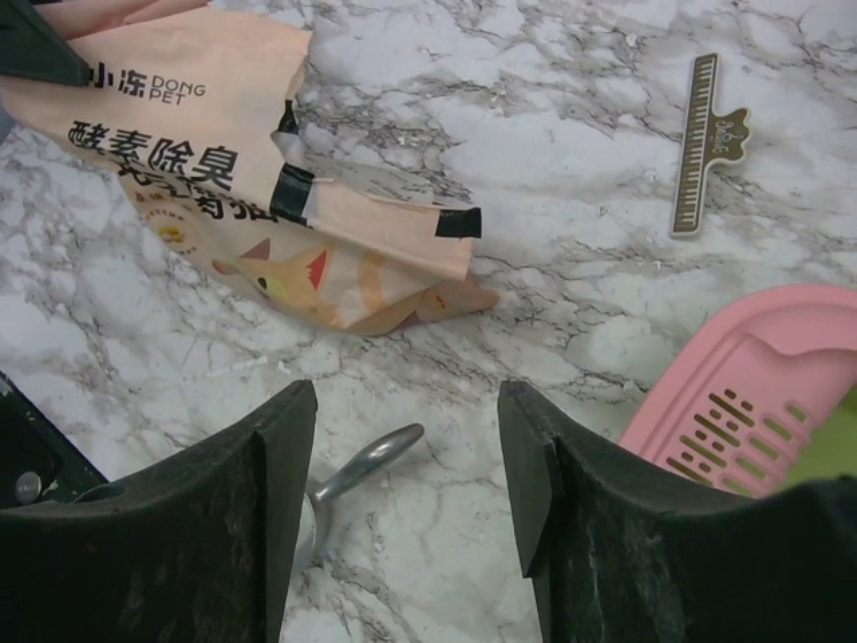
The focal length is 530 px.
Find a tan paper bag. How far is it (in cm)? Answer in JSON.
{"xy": [352, 248], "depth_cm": 29.9}
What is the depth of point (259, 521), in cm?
9.6
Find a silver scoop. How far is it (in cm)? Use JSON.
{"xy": [388, 448], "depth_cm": 35.5}
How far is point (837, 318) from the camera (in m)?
0.258
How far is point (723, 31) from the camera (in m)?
0.406
